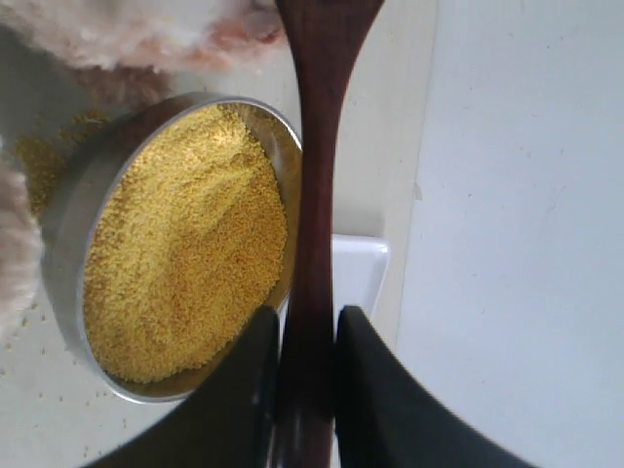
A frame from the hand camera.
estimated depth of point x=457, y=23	0.486 m
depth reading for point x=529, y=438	0.607 m
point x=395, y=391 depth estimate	0.080 m
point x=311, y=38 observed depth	0.105 m
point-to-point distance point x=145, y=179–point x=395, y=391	0.141 m
